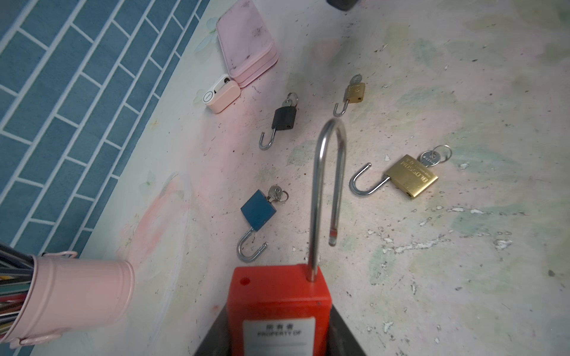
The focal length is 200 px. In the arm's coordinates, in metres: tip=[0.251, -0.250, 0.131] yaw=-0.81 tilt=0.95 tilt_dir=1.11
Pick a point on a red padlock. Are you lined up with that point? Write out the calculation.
Red padlock: pixel (279, 304)
Where the gripper would land if lowered vertically: (275, 310)
Error right in the image ~ 0.013 m
Error up in the image ~ 0.005 m
Image right, in the arm's axes = (cos(yaw), sin(yaw)) = (cos(-0.81), sin(-0.81)) = (0.689, -0.724)
Image up, in the arm's axes = (-sin(yaw), cos(yaw)) = (0.724, 0.689)
Move = error right * image right + error up * image up = 0.013 * (0.689, -0.724) + 0.005 * (0.724, 0.689) = (0.013, -0.006) m
New position = tip + move = (0.251, -0.250) + (0.013, -0.006) = (0.264, -0.256) m
Distance to move = sqrt(0.013**2 + (-0.006)**2) = 0.014 m
Lined up (within 0.02 m)? 0.014 < 0.02, so yes
